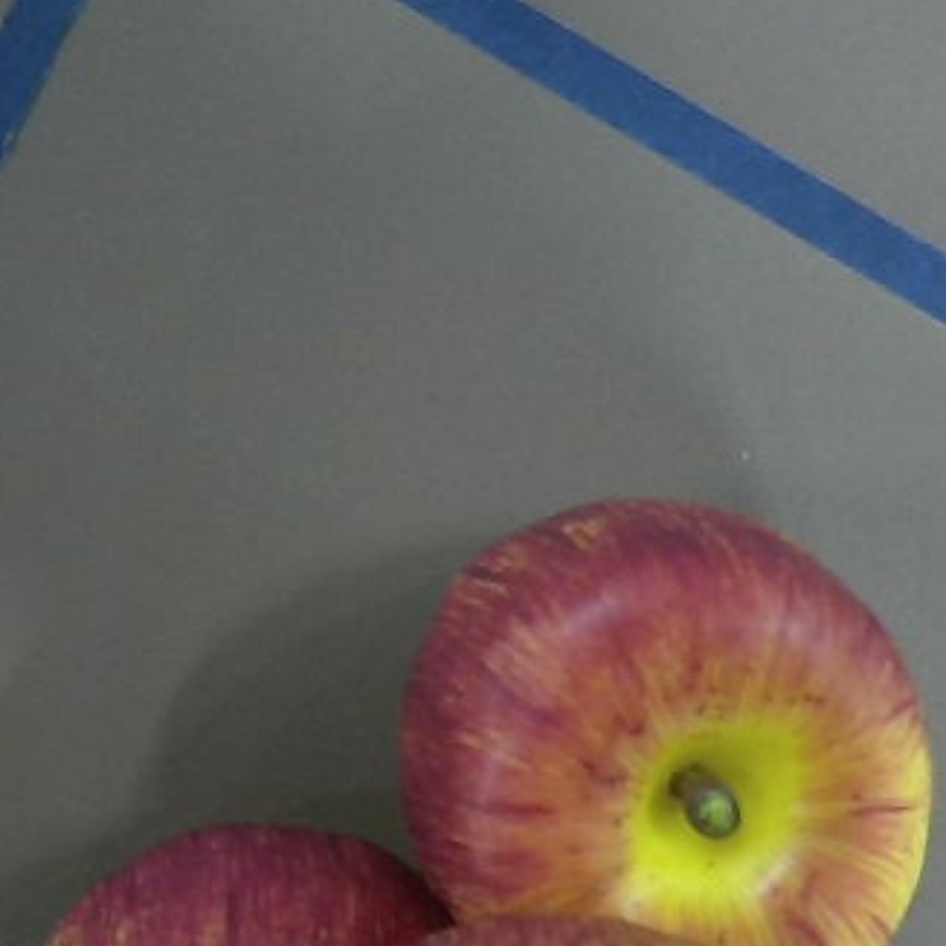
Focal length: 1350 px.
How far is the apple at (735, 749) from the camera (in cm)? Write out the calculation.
Physical size ≈ 6.6 cm
Edges: (413, 671), (929, 796)
Size in pixels = √((929 − 413)² + (796 − 671)²) = 531 px
Distance = focal length × physical size / size in pixels = 1350 × 6.6 / 531 = 16.8 cm
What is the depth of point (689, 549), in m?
0.17
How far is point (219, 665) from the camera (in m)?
0.21
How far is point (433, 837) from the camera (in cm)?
16.9
